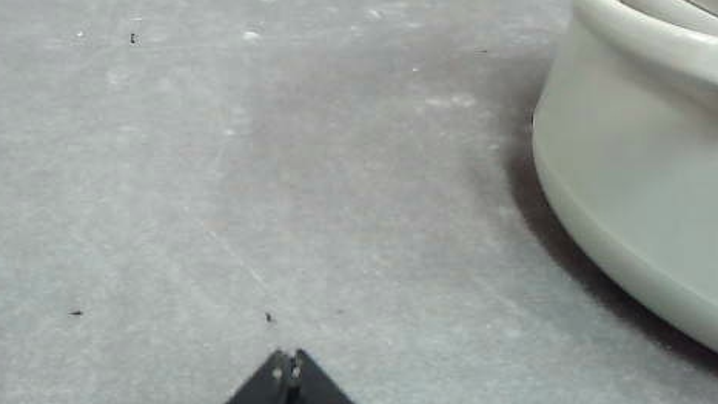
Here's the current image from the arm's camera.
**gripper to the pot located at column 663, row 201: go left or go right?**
Right

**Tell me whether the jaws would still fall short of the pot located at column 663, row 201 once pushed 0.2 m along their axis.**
No

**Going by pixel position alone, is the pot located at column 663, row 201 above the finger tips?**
Yes

